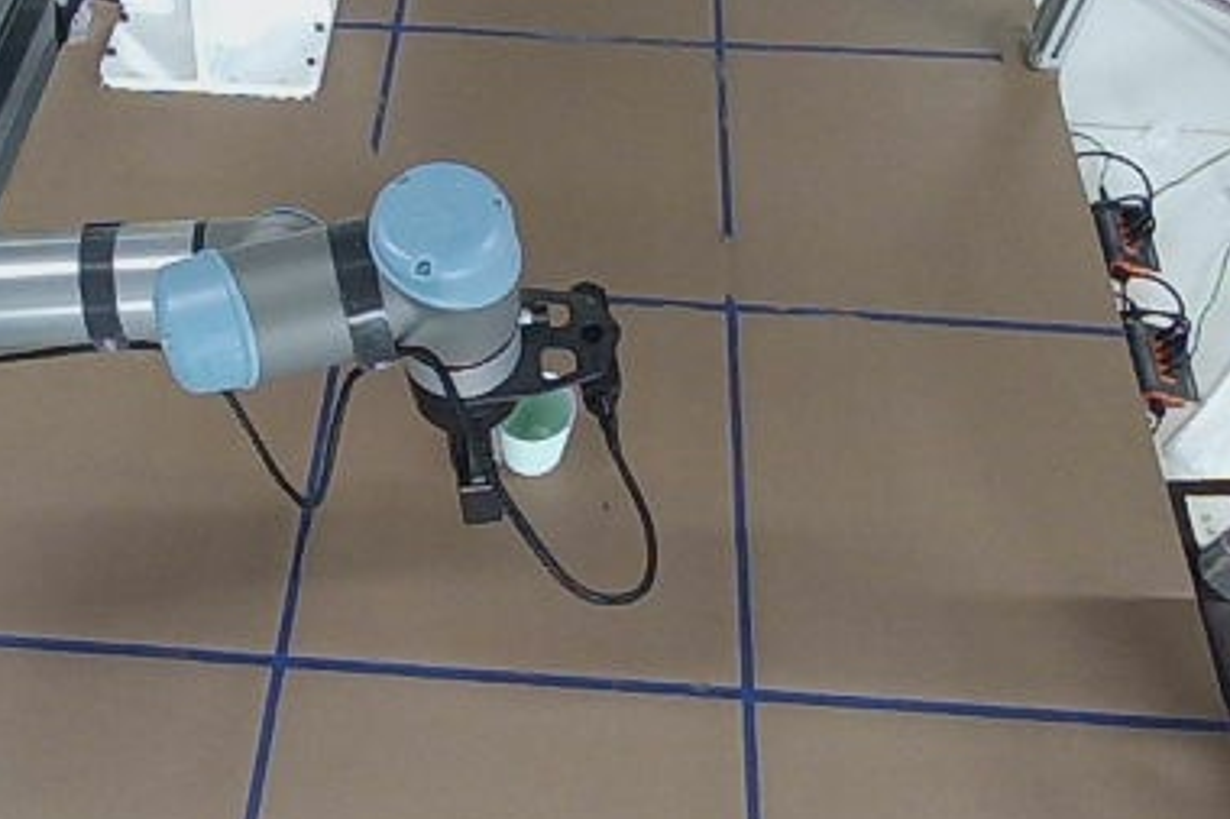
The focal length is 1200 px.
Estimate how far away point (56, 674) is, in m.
1.014
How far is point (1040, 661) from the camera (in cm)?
102.5
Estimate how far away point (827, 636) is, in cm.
103.6
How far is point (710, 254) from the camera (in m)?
1.278
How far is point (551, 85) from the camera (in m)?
1.429
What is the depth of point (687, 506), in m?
1.109
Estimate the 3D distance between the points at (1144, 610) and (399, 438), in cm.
68.7
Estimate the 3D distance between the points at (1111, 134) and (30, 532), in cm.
135.2
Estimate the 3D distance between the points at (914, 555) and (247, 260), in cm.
72.1
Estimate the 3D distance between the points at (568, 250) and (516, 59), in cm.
30.1
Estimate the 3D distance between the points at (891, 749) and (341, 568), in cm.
49.1
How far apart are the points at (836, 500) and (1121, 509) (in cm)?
26.2
